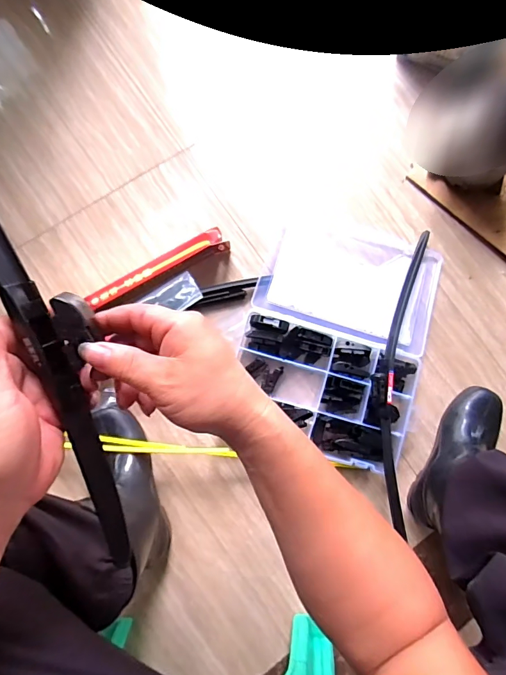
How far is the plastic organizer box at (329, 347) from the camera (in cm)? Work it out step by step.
Edges: (384, 232), (327, 457)
True size ≈ 39.5 cm
Size in pixels = √((384 − 327)² + (457 − 232)²) = 232 px
Focal length ≈ 400 px
Depth = focal length × true size ÷ size in pixels = 400 × 39.5 ÷ 232 = 68.1 cm
